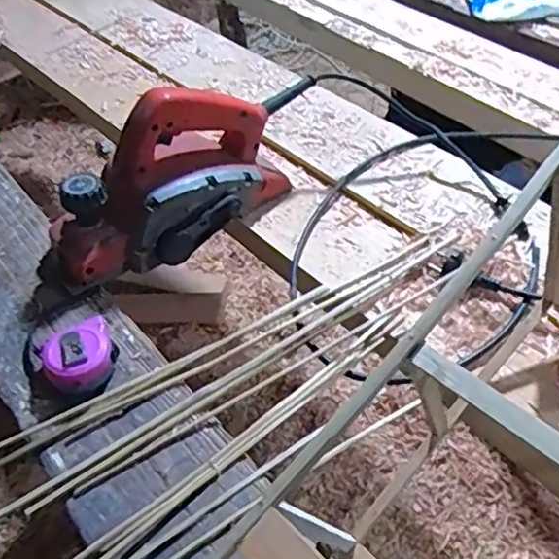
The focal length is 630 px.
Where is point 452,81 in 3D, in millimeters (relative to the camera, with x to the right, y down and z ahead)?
(238, -273, 868)

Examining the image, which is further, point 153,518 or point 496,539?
point 496,539

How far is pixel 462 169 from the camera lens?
722mm

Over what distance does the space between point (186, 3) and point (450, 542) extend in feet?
7.829

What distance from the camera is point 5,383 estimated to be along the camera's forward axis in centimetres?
54.4

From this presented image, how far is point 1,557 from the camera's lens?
96.8cm

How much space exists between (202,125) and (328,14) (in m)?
0.506

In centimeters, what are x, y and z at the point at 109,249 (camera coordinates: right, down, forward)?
(-16.4, -2.9, 60.6)

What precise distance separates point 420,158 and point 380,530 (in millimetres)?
487

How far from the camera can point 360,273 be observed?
63.9 cm

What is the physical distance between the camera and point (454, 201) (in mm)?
688

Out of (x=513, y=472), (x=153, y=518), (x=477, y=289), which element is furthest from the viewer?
(x=513, y=472)

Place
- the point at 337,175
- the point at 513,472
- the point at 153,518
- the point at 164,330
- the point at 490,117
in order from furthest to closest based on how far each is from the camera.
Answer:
the point at 164,330, the point at 513,472, the point at 490,117, the point at 337,175, the point at 153,518

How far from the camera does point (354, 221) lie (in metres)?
0.698

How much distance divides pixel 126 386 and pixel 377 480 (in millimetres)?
487

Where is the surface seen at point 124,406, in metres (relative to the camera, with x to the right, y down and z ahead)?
(-0.129, 0.106, 0.529)

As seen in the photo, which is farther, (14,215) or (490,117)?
(490,117)

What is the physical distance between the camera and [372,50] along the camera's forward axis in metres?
0.953

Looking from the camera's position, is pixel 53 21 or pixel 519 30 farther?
pixel 53 21

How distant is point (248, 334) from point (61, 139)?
1.280 metres

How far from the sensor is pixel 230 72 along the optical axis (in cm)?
92.2

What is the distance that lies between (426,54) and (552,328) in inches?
19.72

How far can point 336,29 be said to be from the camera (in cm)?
99.4
